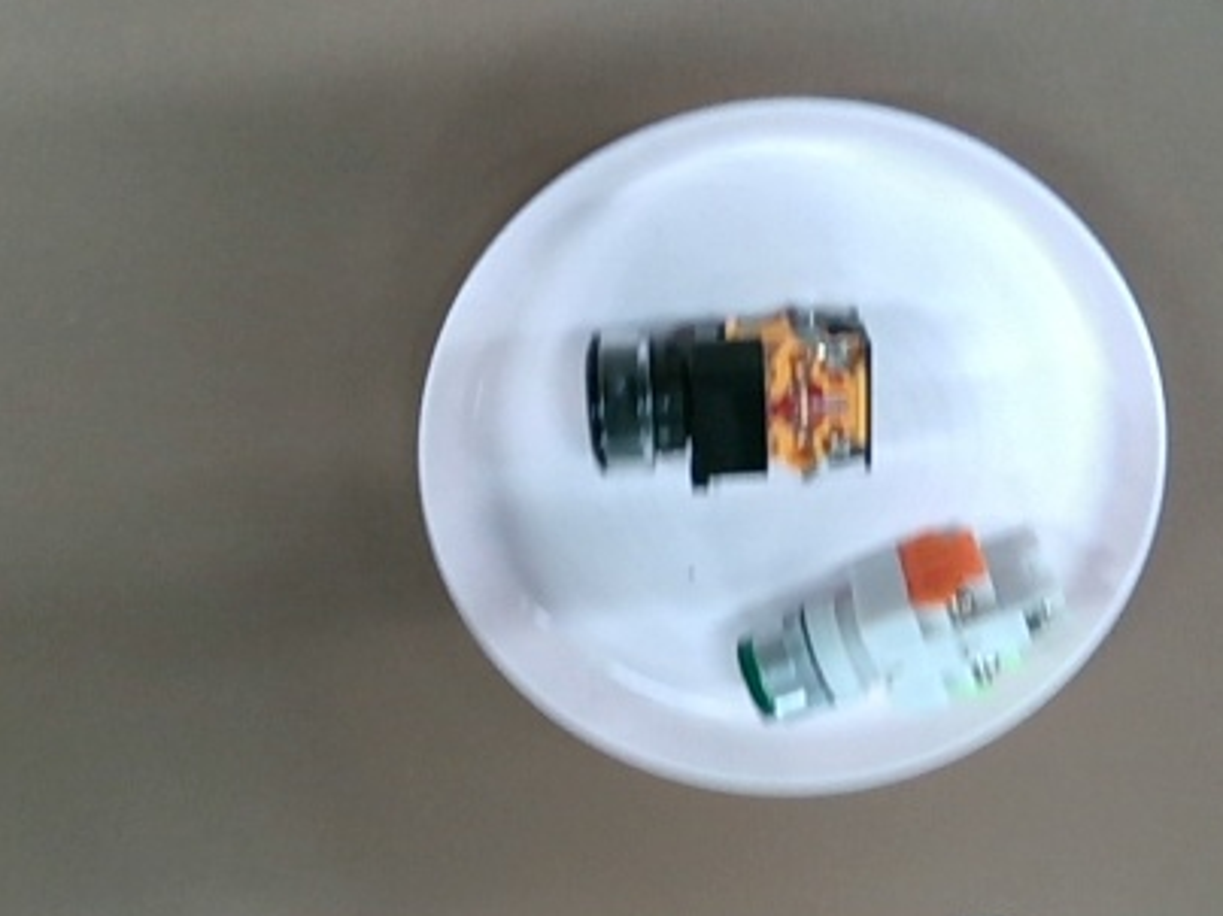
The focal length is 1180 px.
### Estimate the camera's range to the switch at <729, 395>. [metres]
It's about 0.271 m away.

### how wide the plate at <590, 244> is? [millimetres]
Just about 186 mm.

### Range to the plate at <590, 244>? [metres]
Close to 0.282 m.

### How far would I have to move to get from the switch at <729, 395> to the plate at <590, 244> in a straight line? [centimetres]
Roughly 5.1 cm.

